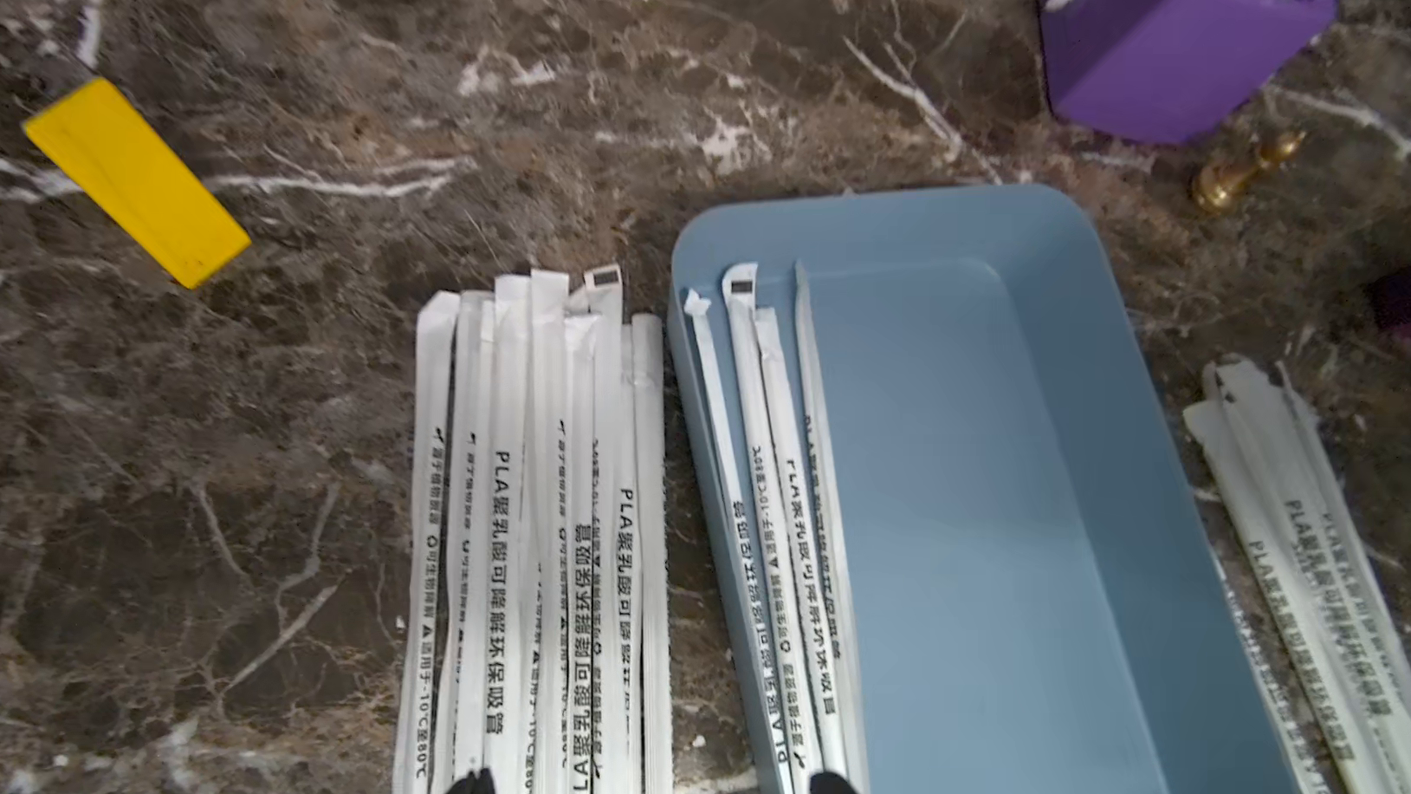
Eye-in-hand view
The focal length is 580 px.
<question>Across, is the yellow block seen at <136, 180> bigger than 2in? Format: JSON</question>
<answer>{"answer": false}</answer>
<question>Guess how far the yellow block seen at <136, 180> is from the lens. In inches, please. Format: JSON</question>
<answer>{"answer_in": 7.9}</answer>
